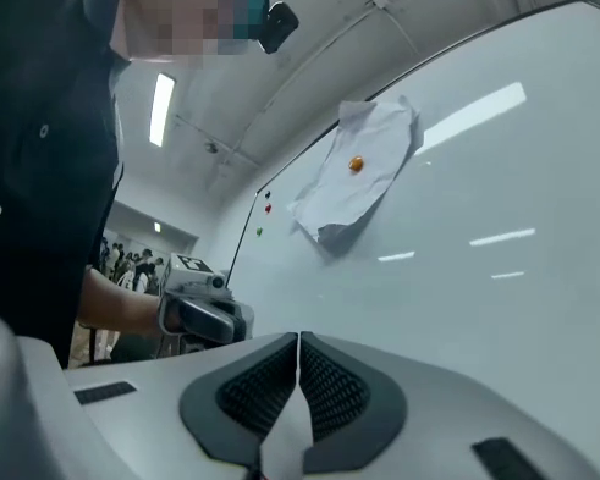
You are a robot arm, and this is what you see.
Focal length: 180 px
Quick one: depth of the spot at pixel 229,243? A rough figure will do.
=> about 213 centimetres
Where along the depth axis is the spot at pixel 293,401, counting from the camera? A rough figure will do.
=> about 21 centimetres
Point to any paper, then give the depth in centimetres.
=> 358,166, 31 centimetres
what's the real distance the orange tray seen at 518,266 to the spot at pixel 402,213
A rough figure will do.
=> not in view
